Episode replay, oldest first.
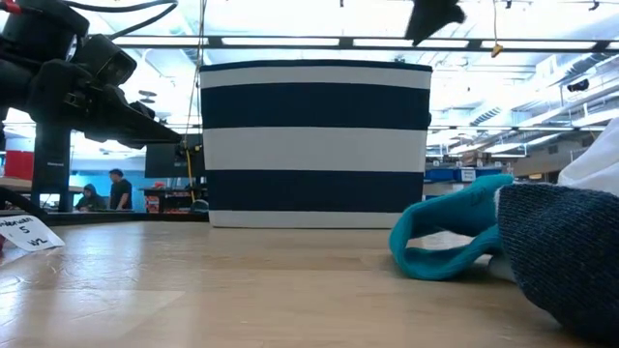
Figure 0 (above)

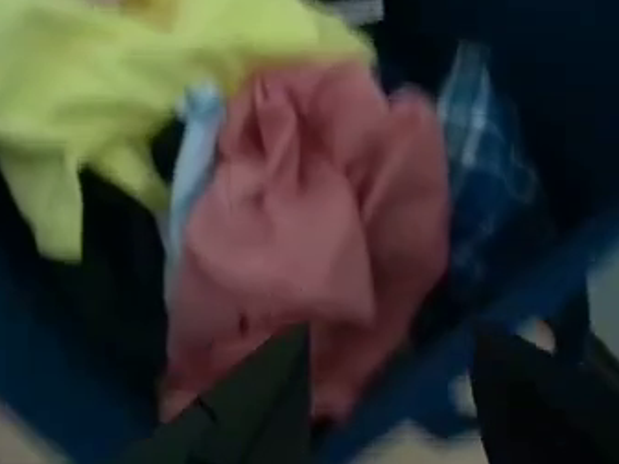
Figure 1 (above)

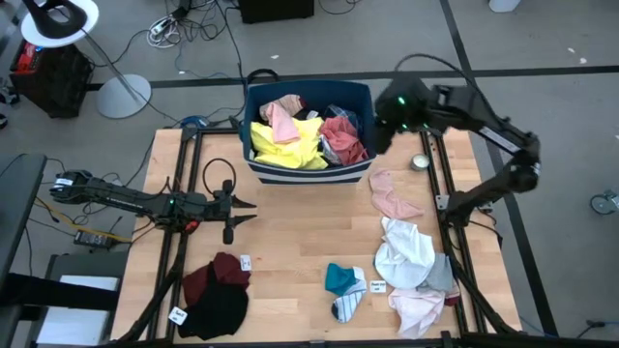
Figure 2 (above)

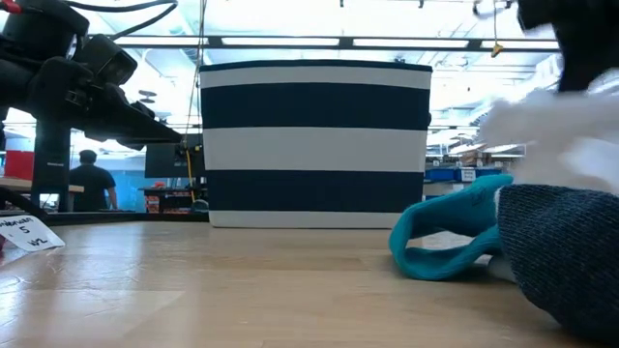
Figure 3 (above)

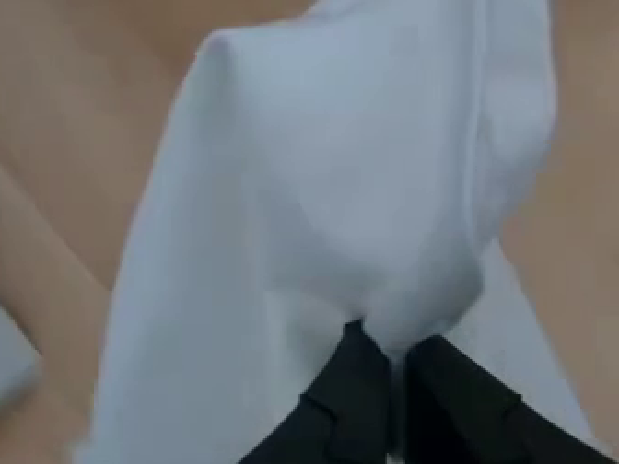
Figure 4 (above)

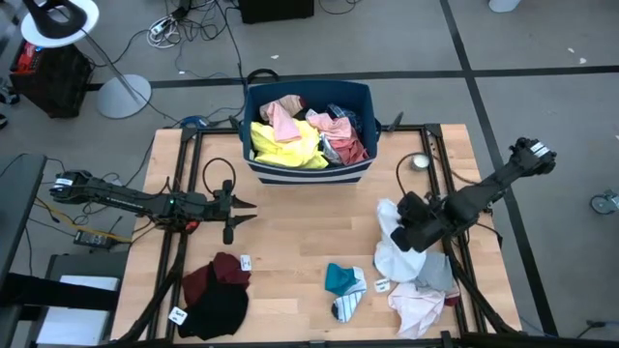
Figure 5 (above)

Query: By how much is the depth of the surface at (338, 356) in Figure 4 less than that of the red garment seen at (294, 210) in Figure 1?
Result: 15.4 cm
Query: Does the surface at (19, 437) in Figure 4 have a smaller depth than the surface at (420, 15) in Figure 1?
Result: yes
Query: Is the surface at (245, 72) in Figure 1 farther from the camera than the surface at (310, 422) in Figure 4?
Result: yes
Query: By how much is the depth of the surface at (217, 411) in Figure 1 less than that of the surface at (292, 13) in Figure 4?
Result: 20.7 cm
